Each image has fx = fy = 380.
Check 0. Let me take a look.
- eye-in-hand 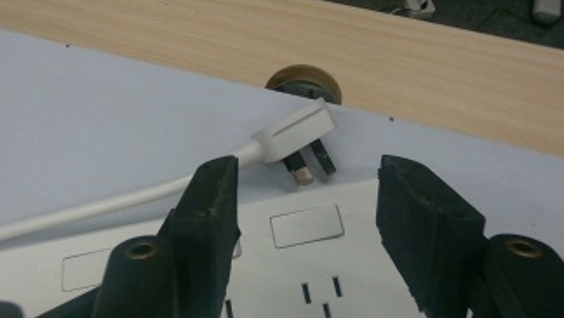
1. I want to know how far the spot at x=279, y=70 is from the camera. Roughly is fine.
25 centimetres
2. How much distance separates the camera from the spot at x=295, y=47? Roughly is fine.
26 centimetres
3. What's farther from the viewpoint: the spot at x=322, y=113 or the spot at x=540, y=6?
the spot at x=540, y=6
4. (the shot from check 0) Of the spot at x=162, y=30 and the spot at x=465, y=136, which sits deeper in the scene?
the spot at x=162, y=30
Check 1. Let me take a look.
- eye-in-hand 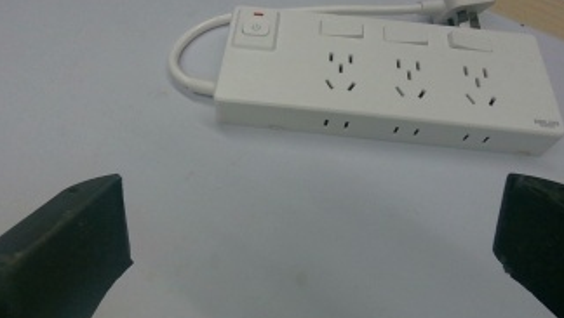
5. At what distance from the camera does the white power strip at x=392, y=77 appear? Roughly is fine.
24 centimetres
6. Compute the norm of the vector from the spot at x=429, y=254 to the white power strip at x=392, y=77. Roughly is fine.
11 centimetres
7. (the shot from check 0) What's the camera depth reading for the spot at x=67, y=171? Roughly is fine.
20 centimetres
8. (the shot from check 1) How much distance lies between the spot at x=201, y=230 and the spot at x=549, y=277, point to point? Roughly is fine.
17 centimetres
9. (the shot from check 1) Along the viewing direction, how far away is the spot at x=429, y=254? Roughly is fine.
21 centimetres
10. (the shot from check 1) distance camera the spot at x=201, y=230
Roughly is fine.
21 centimetres
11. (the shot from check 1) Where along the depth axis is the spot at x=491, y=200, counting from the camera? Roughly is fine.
23 centimetres
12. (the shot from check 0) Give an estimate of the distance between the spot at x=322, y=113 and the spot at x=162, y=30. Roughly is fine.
16 centimetres
